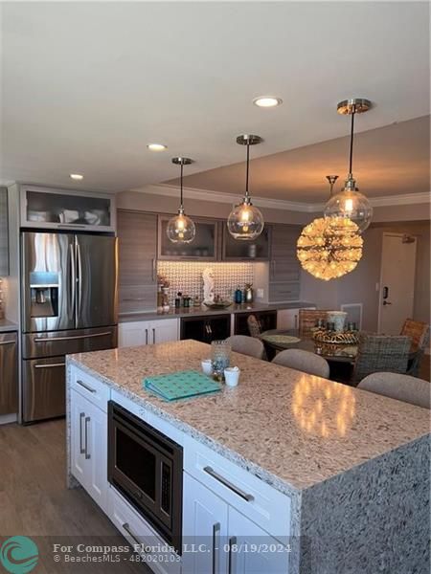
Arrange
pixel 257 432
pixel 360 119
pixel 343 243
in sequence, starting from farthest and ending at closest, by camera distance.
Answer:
pixel 343 243 → pixel 360 119 → pixel 257 432

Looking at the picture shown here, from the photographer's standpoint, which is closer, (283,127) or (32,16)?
(32,16)

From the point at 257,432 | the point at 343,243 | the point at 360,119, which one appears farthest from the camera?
the point at 343,243

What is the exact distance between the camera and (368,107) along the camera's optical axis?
5.87 ft

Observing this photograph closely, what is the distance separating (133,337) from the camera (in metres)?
4.47

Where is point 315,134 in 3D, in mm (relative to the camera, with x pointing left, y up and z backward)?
(-553, 844, -2236)

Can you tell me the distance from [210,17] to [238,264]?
5.03 meters

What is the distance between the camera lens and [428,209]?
5008 millimetres

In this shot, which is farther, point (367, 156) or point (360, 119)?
point (367, 156)

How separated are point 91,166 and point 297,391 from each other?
2.24 meters

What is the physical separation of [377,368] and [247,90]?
2352 millimetres

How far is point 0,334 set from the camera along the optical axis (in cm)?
374

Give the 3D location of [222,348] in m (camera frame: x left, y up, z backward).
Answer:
(-0.04, -0.36, -2.35)

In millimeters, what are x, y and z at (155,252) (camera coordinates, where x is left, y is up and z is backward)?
(715, 417, -4832)

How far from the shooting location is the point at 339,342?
386cm

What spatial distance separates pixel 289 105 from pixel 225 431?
1.43 meters

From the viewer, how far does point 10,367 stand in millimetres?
3805

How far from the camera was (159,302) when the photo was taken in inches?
204

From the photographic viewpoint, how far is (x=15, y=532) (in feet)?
7.82

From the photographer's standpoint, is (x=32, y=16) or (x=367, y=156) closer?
(x=32, y=16)

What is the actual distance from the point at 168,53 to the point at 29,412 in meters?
3.58

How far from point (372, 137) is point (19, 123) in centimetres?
225

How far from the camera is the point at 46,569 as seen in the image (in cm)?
210
